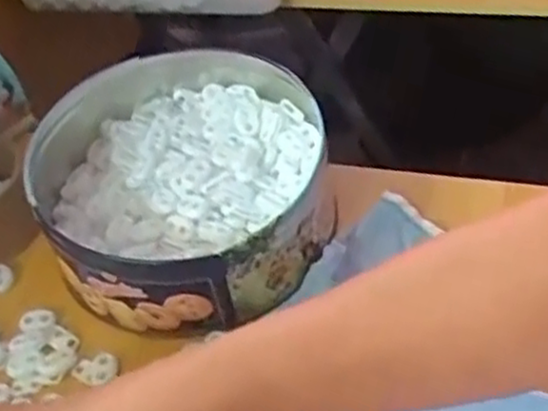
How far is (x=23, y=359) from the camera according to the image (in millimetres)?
452

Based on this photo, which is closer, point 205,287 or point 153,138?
point 205,287

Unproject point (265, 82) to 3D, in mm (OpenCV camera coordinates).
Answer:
(-6, -86, 524)

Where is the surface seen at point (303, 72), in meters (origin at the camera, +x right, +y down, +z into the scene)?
(0.041, -0.182, 1.029)

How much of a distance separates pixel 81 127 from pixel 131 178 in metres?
0.100

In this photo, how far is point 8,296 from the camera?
491 mm

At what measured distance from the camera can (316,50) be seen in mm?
976

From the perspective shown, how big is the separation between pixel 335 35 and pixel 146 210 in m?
0.521

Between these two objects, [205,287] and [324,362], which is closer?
[324,362]

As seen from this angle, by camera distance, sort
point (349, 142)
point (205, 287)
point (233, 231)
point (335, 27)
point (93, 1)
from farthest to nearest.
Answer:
point (349, 142), point (335, 27), point (93, 1), point (233, 231), point (205, 287)

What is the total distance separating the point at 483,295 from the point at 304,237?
0.162 metres

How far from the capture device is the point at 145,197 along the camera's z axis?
489 millimetres

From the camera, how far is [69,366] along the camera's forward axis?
0.443 metres

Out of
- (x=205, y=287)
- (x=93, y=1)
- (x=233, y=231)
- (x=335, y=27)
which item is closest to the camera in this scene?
(x=205, y=287)

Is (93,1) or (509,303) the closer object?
(509,303)

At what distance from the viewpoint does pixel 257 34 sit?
1018 mm

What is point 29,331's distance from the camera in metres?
0.462

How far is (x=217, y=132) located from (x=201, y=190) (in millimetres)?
51

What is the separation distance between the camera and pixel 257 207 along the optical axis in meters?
0.469

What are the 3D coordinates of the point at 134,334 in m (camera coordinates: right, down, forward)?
(-0.084, 0.078, 0.456)

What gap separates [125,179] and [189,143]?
4.9 cm

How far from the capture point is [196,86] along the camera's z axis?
0.567 meters

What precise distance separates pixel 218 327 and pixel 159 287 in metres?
0.048
